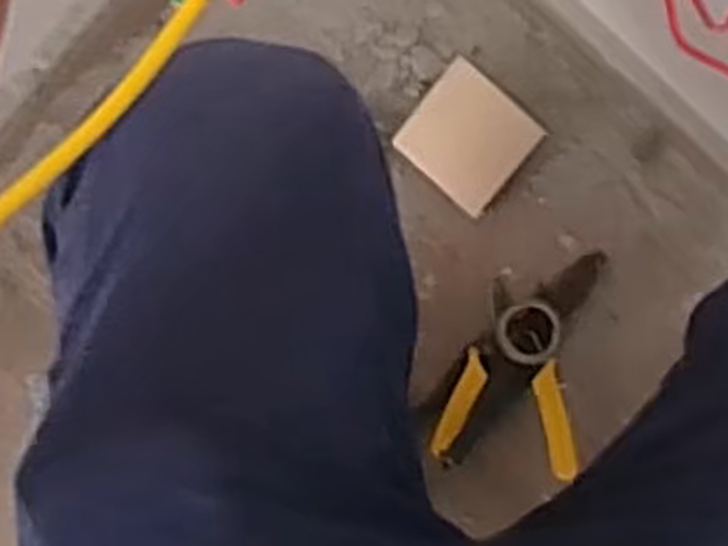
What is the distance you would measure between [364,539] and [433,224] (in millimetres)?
401

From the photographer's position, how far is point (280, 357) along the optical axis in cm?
47.1

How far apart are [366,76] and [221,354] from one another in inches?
18.50

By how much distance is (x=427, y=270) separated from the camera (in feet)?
2.85

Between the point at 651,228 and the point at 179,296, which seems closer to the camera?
the point at 179,296

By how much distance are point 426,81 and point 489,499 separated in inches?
12.36

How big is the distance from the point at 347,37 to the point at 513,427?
31.8cm

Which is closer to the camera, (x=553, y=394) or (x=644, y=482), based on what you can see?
(x=644, y=482)

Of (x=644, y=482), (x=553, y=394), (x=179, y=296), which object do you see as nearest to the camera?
(x=179, y=296)

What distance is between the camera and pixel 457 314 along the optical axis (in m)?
0.87

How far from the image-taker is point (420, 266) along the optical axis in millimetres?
869

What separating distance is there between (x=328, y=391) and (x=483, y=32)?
18.04 inches

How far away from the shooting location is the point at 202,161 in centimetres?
46.0

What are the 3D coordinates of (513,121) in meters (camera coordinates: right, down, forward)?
(0.109, -0.108, 0.833)

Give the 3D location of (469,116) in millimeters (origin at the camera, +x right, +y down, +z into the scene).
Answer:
(78, -112, 838)

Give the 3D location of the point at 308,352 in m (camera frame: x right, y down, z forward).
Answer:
(-0.022, 0.033, 0.479)

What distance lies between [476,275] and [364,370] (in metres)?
0.37

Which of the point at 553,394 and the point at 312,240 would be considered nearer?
the point at 312,240

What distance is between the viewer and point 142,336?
1.504 feet

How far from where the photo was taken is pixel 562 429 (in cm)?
82.7

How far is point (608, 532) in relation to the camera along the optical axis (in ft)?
1.84

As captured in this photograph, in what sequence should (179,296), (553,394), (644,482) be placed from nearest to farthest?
(179,296) → (644,482) → (553,394)

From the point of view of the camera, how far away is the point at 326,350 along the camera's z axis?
0.48 meters
